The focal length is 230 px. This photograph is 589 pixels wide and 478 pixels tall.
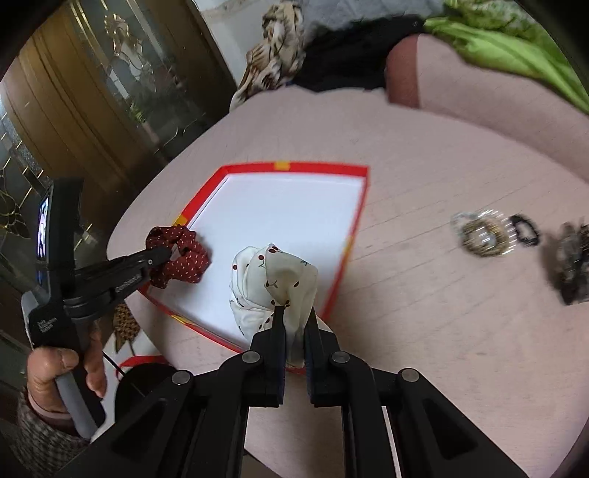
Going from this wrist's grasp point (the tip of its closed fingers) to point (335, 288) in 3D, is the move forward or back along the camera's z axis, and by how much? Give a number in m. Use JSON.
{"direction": "forward", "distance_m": 0.088}

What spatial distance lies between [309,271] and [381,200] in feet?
0.656

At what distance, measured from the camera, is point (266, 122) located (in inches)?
20.32

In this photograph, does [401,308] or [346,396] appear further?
[401,308]

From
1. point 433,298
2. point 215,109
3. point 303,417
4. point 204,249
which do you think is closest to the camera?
point 303,417

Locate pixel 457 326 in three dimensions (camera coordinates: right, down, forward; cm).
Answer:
(15.2, 6.6, 15.9)

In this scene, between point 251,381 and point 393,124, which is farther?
point 393,124

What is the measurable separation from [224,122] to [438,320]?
2.509ft

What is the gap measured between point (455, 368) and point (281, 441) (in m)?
0.163

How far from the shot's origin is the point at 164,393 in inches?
2.18

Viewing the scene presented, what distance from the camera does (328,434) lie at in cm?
14.2

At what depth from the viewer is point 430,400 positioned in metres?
0.051

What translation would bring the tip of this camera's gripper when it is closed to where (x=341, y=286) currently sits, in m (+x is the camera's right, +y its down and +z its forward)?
(0.049, -0.005, 0.089)

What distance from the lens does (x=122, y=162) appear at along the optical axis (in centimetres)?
71.1

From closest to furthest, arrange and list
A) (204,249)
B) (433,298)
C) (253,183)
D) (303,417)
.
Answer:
(303,417) < (433,298) < (204,249) < (253,183)

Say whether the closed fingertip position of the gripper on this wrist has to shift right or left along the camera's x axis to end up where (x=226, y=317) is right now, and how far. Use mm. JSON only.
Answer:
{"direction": "left", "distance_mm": 68}

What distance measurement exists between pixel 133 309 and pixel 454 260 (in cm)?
44.1

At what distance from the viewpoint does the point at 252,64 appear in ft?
1.965

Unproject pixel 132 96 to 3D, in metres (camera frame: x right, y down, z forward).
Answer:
(-0.677, -0.676, 0.609)

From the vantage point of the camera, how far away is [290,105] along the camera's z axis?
53.9 cm

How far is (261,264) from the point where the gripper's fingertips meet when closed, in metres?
0.036

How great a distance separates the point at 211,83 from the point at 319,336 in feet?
4.140

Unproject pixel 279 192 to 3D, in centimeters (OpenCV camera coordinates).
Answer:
(-1.7, -8.9, 31.7)

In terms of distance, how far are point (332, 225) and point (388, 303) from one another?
0.110 metres

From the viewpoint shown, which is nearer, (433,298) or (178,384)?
(178,384)

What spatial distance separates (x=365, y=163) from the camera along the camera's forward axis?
319mm

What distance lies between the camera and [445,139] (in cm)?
31.1
